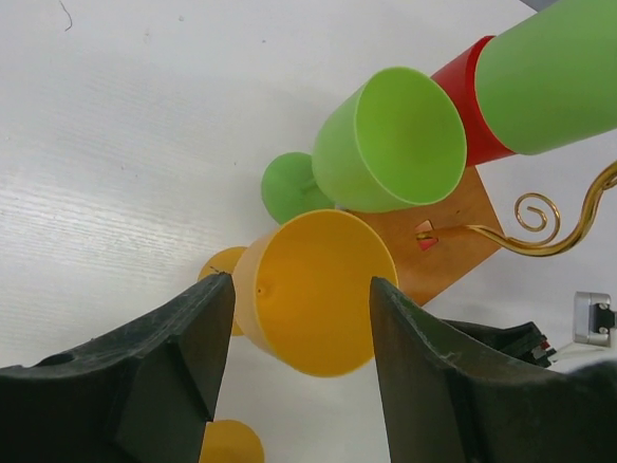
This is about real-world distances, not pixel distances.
| the spot at 68,12 to the spot at 276,462 dist | 407 millimeters |
| the spot at 145,40 distance from viewpoint | 350 millimeters |
| range to the spot at 287,436 | 360 millimeters |
| nearest pick (the spot at 68,12, the spot at 598,184) | the spot at 598,184 |
